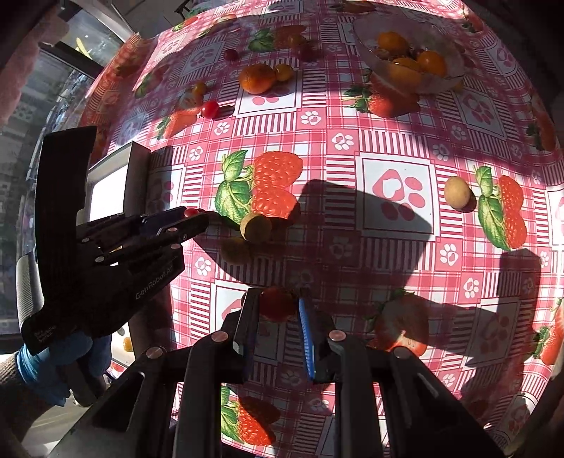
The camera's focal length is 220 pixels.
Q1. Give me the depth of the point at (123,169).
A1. 25.3cm

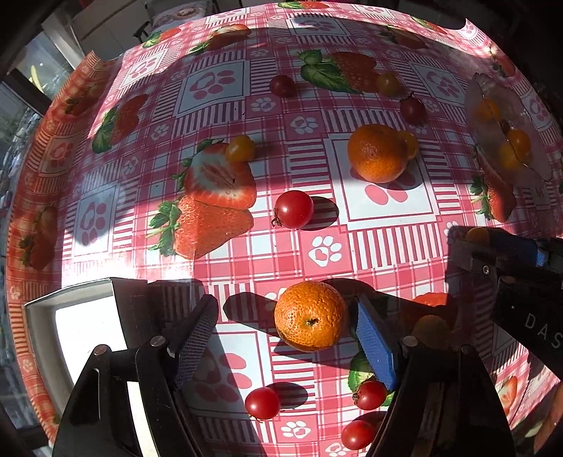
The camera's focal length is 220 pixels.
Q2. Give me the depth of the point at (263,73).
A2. 15.9cm

